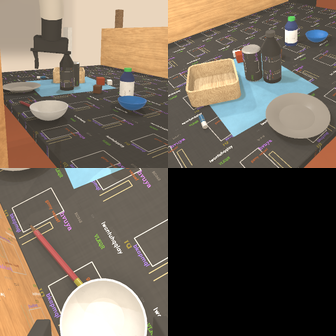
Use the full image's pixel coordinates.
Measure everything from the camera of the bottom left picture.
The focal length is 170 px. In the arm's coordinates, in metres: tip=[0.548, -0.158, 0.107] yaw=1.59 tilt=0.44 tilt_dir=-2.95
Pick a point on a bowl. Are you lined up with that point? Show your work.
Bowl: pixel (103, 310)
Going straight down, the gripper lands at: (107, 308)
Error right in the picture ~ -0.006 m
Error up in the picture ~ -0.003 m
Picture right, in the arm's axes = (cos(yaw), sin(yaw)) = (cos(1.59), sin(1.59)) = (-0.019, 1.000)
Picture up, in the arm's axes = (-sin(yaw), cos(yaw)) = (-1.000, -0.019)
Move = error right * picture right + error up * picture up = -0.006 * (-0.019, 1.000) + (-0.003) * (-1.000, -0.019) = (0.003, -0.006) m
Target = tip + move = (0.548, -0.158) + (0.003, -0.006) = (0.551, -0.164) m
Length of the move = sqrt(0.003**2 + (-0.006)**2) = 0.007 m
Lined up (within 0.02 m)? 0.007 < 0.02, so yes
